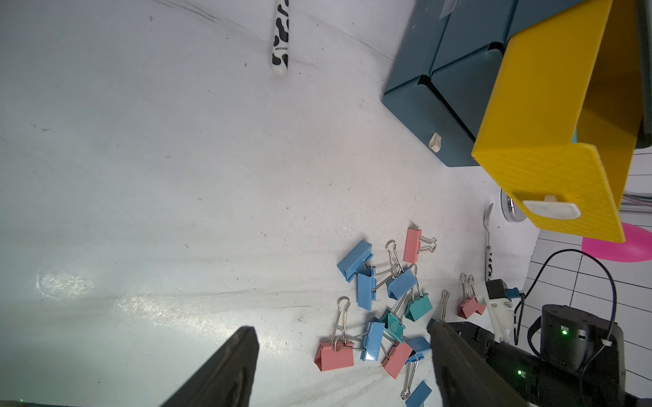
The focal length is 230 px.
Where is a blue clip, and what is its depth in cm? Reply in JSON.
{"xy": [358, 256], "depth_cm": 30.3}
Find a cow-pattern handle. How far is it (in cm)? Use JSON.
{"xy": [282, 31], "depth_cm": 22.9}
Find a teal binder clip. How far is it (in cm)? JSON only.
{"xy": [419, 306], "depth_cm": 38.4}
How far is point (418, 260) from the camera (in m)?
0.395
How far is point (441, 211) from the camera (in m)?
0.420
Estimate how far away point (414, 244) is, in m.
0.365
